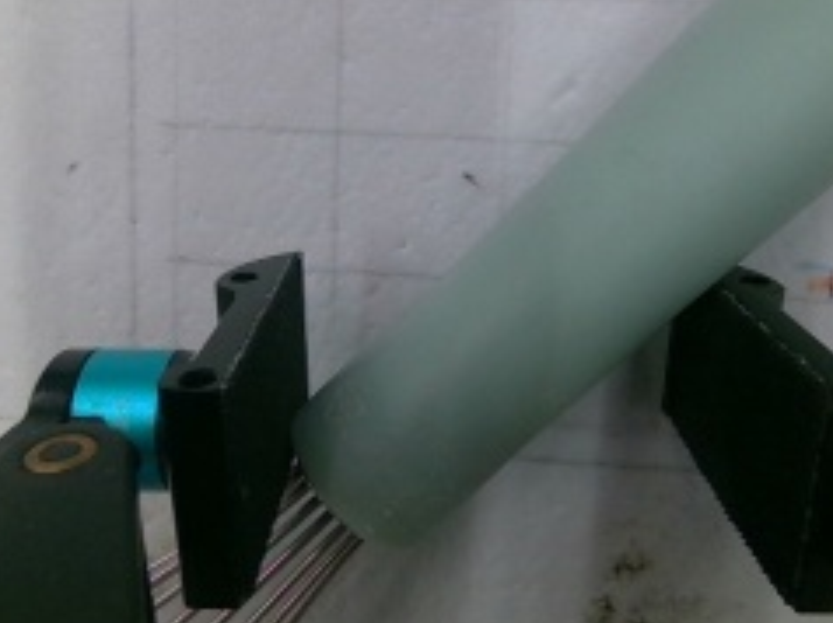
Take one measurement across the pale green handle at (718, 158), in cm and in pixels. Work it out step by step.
Actual size ≈ 2.3 cm
Opposite edges: (643, 77), (778, 223)
Size in the image = √((778 − 643)² + (223 − 77)²) = 199 px
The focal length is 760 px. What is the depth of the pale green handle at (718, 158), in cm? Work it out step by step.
Depth = focal length × actual size ÷ size in the image = 760 × 2.3 ÷ 199 = 8.8 cm
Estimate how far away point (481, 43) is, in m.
0.10
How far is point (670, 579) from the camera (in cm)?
11.3
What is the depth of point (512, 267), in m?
0.09
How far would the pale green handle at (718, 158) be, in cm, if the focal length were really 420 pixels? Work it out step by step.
Depth = focal length × actual size ÷ size in the image = 420 × 2.3 ÷ 199 = 4.9 cm
